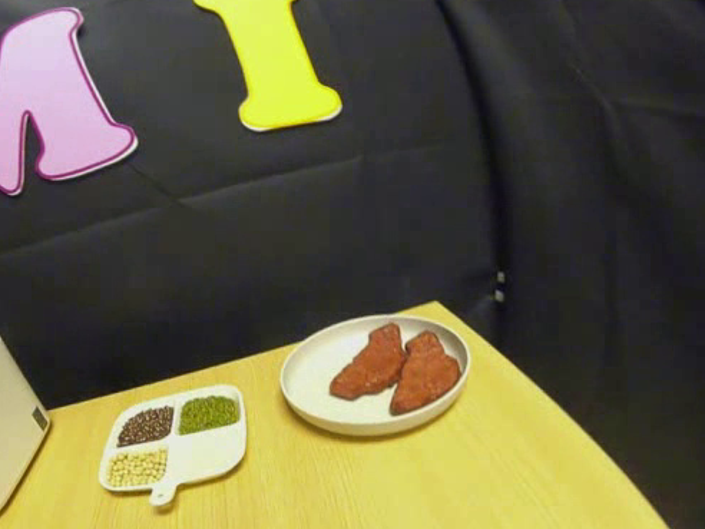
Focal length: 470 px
**Pixel 443,227 vs pixel 162,351: how much deeper into the scene is the first (inches)?**
From the viewpoint, pixel 443,227 is farther than pixel 162,351 by approximately 6.0 inches.

**Which one's further back, pixel 357,76 or pixel 518,227?**
Checking pixel 357,76 against pixel 518,227, the farther from the camera turns out to be pixel 518,227.

**Please report the distance between the lens and pixel 262,339. [inches]**
From where the picture was taken, pixel 262,339 is about 28.6 inches away.

